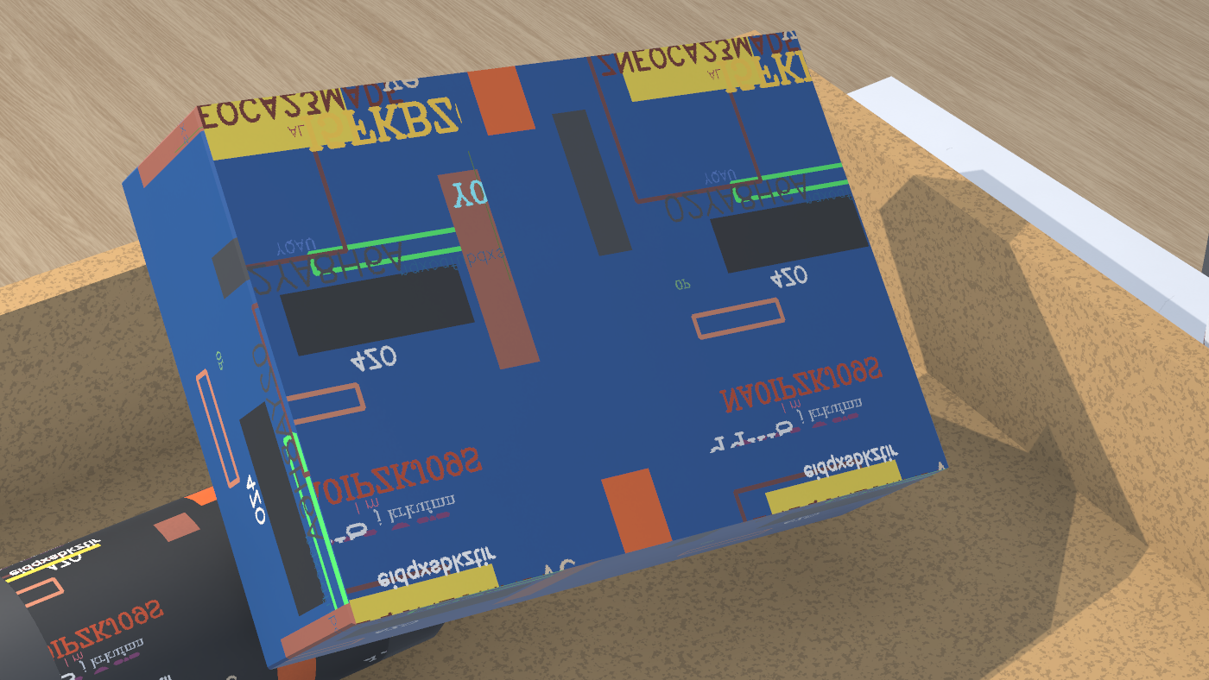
- how much deeper in the frame is the spot at (1148,122) than the spot at (978,330)
In meters, please. Number only.
= 1.92
- Are the camera and the box located at (522,330) separated by more than 1 m? Return a boolean.
= False
- What's the depth of the spot at (1200,150) in this frame (meters)? Number only.
= 2.73
- Estimate depth: the spot at (1059,229). In meters, please. Number only.
= 0.96
- The box located at (522,330) from the spot at (149,141), distance (meters)? Number only.
= 2.07
- Distance from the spot at (1148,122) to the spot at (822,91) (meters)? Number only.
= 1.95
